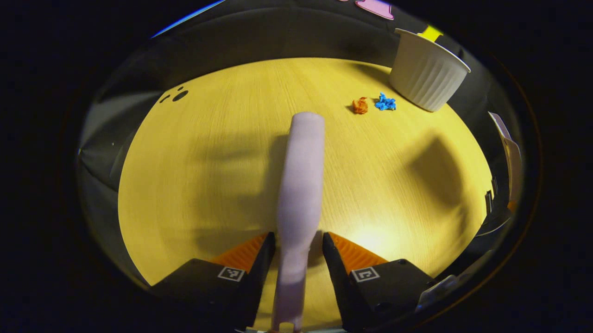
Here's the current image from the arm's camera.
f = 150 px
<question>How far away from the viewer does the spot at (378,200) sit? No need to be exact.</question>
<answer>Looks like 16 centimeters.</answer>
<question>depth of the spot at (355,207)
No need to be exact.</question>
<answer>Close to 16 centimeters.</answer>
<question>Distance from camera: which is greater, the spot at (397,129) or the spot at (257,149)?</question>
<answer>Farther: the spot at (397,129)</answer>
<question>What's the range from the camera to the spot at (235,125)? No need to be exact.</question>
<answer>The camera is 21 centimeters from the spot at (235,125).</answer>
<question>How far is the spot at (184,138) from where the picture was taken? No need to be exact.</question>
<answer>Roughly 20 centimeters.</answer>
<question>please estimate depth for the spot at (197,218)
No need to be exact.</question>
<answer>About 14 centimeters.</answer>
